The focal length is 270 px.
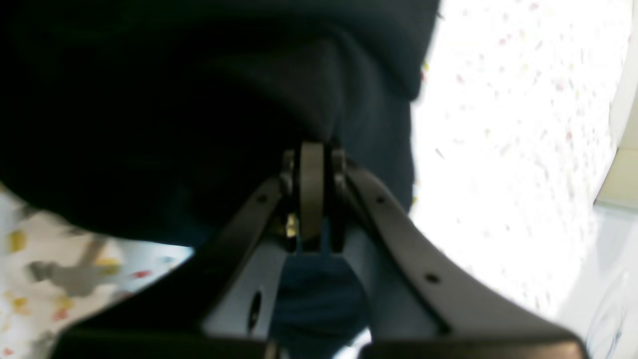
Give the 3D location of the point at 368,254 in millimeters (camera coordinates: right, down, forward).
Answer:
(14, 21, 77)

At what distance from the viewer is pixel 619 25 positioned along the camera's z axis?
34.5 cm

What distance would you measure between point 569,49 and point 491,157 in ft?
0.549

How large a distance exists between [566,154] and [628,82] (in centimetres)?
15.7

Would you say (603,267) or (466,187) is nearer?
(466,187)

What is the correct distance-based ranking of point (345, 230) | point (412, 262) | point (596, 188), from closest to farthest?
point (412, 262) → point (345, 230) → point (596, 188)

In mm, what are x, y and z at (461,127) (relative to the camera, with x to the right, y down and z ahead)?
(144, -53, 276)

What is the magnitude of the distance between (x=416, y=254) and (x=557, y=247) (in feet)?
1.469

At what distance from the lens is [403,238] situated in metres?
0.068

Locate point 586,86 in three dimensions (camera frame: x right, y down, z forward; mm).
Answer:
(338, -118, 341)

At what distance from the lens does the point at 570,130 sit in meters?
0.344

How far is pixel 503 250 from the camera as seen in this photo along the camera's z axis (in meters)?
0.335

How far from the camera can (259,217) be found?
0.255 feet

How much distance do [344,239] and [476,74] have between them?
0.859 ft

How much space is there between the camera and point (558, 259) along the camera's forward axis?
38.3 centimetres

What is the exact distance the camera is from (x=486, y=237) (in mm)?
319

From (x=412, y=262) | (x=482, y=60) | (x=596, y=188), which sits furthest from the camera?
(x=596, y=188)

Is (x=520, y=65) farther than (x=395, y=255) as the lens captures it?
Yes

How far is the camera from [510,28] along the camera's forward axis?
0.909ft

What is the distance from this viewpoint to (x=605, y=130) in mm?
373

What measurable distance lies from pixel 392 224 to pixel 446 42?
24.7cm

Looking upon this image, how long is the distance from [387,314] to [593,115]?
46.7cm
